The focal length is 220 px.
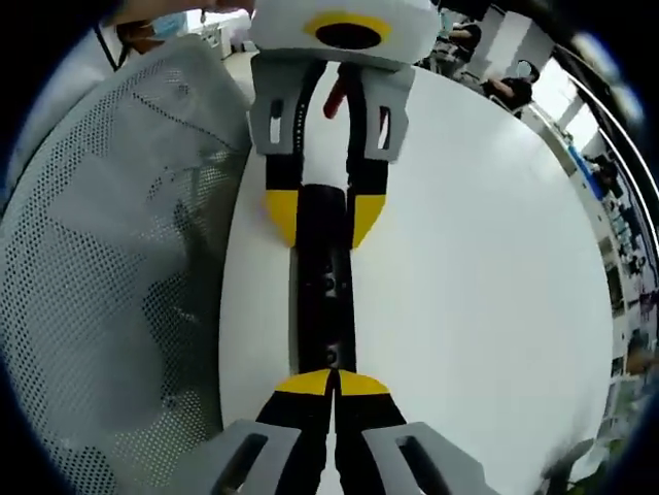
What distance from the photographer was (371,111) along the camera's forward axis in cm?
10.0

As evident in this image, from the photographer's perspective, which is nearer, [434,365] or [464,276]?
[434,365]

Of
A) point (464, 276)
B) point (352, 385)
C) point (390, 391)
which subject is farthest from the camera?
point (464, 276)

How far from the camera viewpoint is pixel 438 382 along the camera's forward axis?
0.454 feet

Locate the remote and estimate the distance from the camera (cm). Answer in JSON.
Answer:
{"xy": [325, 299], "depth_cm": 13.8}

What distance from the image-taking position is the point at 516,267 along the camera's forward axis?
0.622 feet

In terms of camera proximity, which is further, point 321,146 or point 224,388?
point 321,146

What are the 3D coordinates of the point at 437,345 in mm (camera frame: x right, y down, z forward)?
(84, 65, 149)

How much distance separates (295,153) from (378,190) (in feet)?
0.19

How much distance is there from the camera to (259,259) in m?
0.15

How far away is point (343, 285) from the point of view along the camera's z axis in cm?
14.6

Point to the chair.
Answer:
(113, 268)

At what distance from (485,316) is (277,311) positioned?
184mm

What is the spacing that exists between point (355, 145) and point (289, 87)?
55mm

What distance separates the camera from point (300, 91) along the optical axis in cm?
9.0

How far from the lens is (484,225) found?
7.94 inches

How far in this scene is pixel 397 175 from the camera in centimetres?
20.5

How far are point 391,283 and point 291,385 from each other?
0.357 feet

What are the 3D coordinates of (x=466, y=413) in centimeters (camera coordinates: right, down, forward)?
(11.9, 13.1, 12.9)
